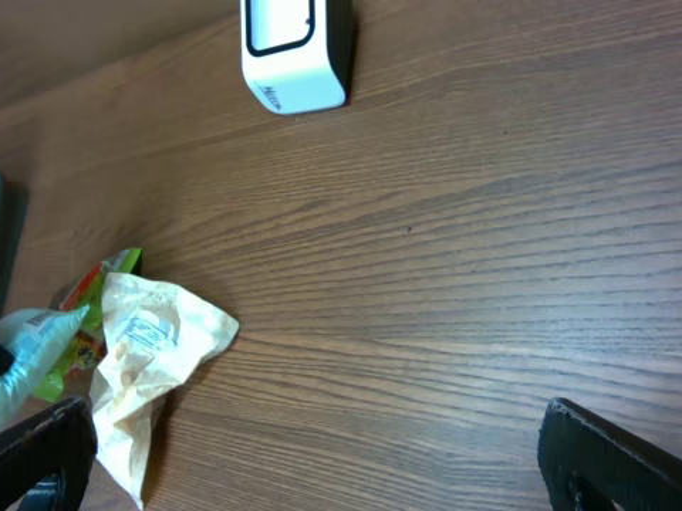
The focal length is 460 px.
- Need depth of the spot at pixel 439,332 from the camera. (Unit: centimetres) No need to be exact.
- The z-distance from the camera to the spot at pixel 439,332 is 34 cm.
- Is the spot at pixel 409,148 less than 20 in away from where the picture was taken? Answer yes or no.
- yes
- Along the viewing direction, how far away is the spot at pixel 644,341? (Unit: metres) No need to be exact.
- The spot at pixel 644,341 has a depth from the camera of 0.28 m.
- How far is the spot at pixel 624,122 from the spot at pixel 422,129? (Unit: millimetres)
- Between the spot at pixel 624,122 and the spot at pixel 422,129, the distance is 141 mm.
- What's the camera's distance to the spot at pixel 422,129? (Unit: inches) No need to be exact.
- The spot at pixel 422,129 is at a depth of 15 in.
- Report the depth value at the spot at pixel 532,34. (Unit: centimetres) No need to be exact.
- The spot at pixel 532,34 has a depth from the camera of 36 cm.
